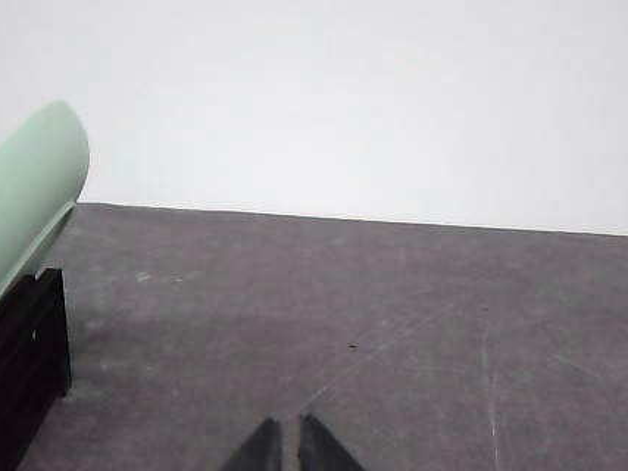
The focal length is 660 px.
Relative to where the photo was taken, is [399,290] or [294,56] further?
[294,56]

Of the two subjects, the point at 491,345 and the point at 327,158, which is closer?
the point at 491,345

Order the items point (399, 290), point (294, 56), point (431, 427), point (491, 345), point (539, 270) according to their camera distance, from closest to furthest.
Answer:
point (431, 427) → point (491, 345) → point (399, 290) → point (539, 270) → point (294, 56)

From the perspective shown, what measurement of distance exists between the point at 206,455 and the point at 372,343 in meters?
0.170

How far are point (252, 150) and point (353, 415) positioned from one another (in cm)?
39.1

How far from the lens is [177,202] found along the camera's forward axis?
28.87 inches

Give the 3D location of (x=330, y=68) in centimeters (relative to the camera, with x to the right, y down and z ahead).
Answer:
(1.6, -16.9, 69.2)

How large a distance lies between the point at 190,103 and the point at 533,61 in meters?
0.351

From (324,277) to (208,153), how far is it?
0.719ft

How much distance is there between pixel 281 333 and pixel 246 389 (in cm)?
8.0

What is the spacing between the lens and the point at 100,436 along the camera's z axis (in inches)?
14.00

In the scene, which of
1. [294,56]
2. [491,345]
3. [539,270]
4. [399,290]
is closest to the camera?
[491,345]

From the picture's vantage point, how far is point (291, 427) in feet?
1.238

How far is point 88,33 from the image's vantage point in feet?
2.201

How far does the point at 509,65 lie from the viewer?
2.289 feet

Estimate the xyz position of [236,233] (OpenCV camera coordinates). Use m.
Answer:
(-0.079, -0.002, 0.673)

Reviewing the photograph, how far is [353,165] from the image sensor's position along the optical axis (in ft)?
2.384

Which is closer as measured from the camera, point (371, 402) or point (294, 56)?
point (371, 402)

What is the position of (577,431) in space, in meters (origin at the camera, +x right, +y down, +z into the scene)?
(0.157, 0.117, 0.397)

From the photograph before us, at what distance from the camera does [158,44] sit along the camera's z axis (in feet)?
2.223

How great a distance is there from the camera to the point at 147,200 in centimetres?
73.1

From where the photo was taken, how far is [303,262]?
614 mm

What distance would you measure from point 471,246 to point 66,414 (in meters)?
0.448
